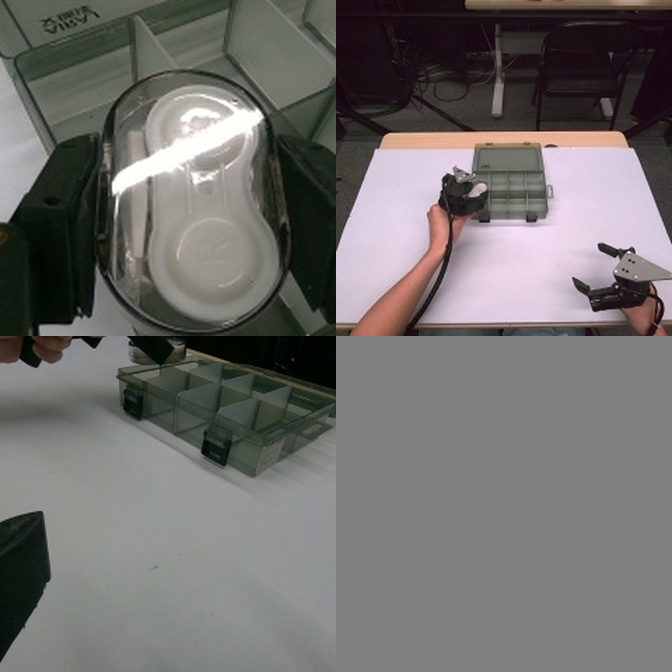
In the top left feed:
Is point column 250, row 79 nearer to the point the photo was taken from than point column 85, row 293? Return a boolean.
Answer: False
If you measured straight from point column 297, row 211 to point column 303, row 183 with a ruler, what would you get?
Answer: About 0.6 cm.
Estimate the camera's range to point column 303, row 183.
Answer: About 8.7 cm.
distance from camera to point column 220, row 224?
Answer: About 8.0 cm.
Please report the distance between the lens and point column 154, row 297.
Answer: About 7.5 cm.
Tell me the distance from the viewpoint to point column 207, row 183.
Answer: About 8.4 cm.
